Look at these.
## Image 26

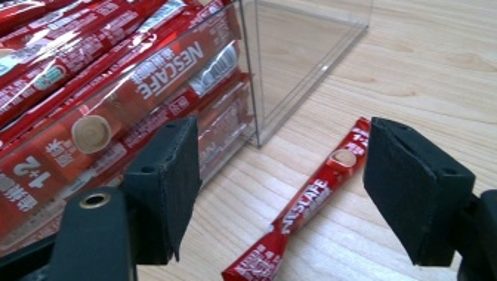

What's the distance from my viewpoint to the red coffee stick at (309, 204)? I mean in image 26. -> 0.17 m
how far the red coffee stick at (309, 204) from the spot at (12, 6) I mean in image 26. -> 0.19 m
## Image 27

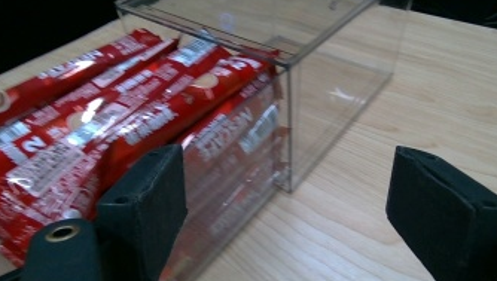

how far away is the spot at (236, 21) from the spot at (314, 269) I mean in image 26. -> 0.13 m
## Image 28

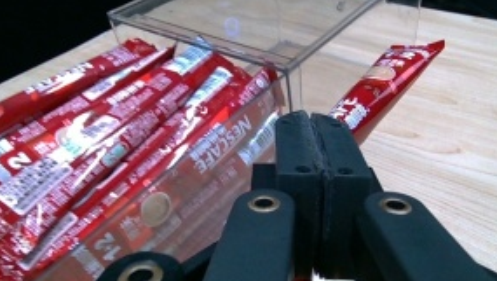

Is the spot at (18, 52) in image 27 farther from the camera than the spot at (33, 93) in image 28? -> Yep
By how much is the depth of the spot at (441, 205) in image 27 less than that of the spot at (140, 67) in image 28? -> 0.15 m
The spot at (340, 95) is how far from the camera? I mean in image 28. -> 0.24 m
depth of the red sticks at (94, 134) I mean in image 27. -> 0.15 m
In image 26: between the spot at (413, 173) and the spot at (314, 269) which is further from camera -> The spot at (314, 269)
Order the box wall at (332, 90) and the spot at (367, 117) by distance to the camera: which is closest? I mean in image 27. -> The box wall at (332, 90)
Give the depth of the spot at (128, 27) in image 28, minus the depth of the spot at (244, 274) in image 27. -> 0.06 m
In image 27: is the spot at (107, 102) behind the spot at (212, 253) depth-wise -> Nope
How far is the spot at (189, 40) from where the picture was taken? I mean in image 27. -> 0.21 m
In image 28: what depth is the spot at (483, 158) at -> 0.26 m
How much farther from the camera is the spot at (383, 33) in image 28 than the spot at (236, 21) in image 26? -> 0.10 m
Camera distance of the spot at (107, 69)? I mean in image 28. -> 0.23 m
